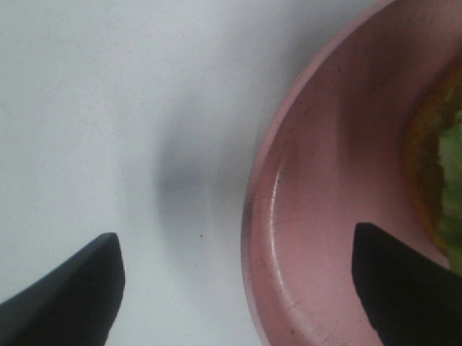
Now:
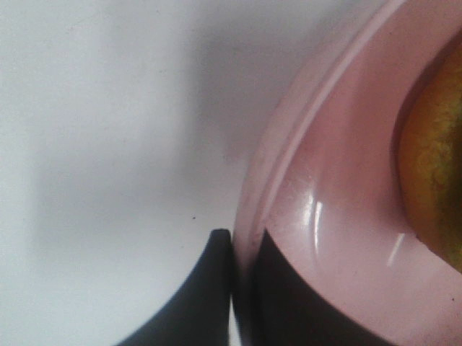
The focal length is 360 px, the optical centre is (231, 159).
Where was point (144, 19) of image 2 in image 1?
[104, 66]
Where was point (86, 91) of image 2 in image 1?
[69, 138]
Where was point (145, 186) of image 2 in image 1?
[137, 213]
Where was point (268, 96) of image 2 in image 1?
[240, 110]
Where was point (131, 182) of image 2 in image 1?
[124, 211]
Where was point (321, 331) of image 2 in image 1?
on the gripper
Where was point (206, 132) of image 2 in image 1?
[183, 155]
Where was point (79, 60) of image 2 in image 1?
[58, 114]
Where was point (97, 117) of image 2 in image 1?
[83, 158]
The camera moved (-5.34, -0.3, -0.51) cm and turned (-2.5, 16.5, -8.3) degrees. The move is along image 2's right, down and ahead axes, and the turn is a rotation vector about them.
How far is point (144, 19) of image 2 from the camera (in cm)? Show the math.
Match in image 1: (104, 66)
Lens distortion: small
Corrected for the turn = (104, 66) rotated by (2.5, -16.5, 8.3) degrees = (-13, 4)
Disparity in x = -13 - 144 = -157 px
Pixels from centre = -13 - 231 = -244 px
Depth = (focal length * move right - pixels from centre * move ahead) / disparity = (360 * (-5.34) - (-244) * (-0.51)) / (-157) = (-1922.4 - 124.44) / (-157) = -2046.84 / (-157) = 13.0 cm
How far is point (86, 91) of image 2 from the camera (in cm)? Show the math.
Match in image 1: (69, 138)
Lens distortion: small
Corrected for the turn = (69, 138) rotated by (2.5, -16.5, 8.3) degrees = (-72, 80)
Disparity in x = -72 - 86 = -158 px
Pixels from centre = -72 - 231 = -303 px
Depth = (focal length * move right - pixels from centre * move ahead) / disparity = (360 * (-5.34) - (-303) * (-0.51)) / (-158) = (-1922.4 - 154.53) / (-158) = -2076.93 / (-158) = 13.1 cm
